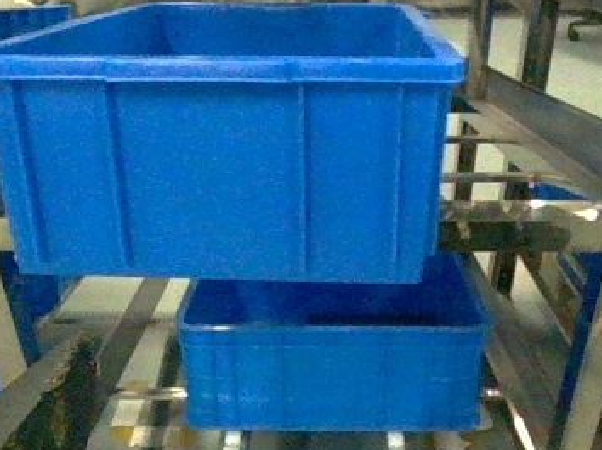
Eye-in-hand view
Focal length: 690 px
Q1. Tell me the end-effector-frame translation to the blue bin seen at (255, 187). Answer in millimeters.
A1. Left: 59 mm, down: 168 mm and forward: 350 mm

